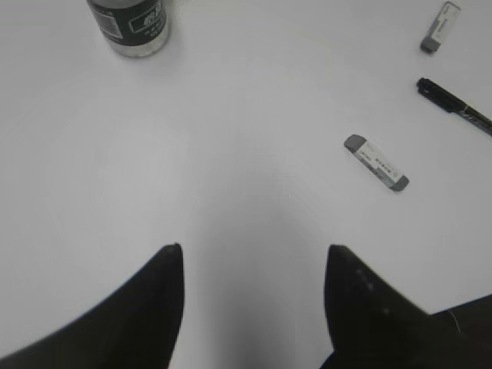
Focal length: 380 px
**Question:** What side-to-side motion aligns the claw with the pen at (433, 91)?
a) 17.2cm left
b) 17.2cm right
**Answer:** b)

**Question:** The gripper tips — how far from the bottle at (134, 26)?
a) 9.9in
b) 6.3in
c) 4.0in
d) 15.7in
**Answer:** a)

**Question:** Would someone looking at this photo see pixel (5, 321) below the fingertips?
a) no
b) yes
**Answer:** b)

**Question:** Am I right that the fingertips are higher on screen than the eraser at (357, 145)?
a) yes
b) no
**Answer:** b)

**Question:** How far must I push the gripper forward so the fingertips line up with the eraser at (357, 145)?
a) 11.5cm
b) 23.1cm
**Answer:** b)

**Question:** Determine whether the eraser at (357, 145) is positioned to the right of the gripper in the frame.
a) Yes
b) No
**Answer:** a)

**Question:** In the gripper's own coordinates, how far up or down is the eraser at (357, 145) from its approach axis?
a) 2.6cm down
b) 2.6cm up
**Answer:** a)

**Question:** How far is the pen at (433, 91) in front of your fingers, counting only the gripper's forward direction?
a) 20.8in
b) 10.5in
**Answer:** b)

